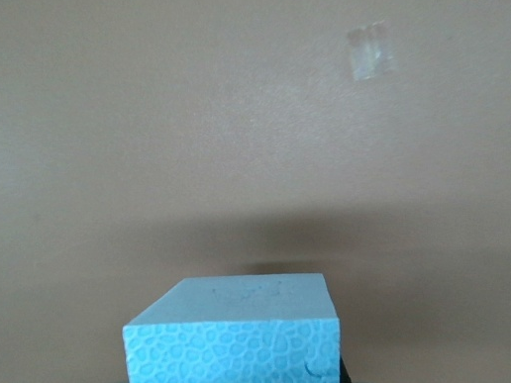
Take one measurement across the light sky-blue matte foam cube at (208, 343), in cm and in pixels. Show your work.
Physical span ≈ 6.1 cm
Endpoints: (125, 343), (339, 343)
Span in the image = 339 - 125 = 214 px
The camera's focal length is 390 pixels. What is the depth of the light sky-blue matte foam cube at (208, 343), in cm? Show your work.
Distance from the camera = focal length × physical span / span in the image = 390 × 6.1 / 214 = 11.1 cm
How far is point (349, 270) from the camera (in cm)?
24.1
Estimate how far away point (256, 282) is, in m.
0.158
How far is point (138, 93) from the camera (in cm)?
23.3
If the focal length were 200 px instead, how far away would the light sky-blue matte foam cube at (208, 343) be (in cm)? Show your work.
Distance from the camera = focal length × physical span / span in the image = 200 × 6.1 / 214 = 5.7 cm
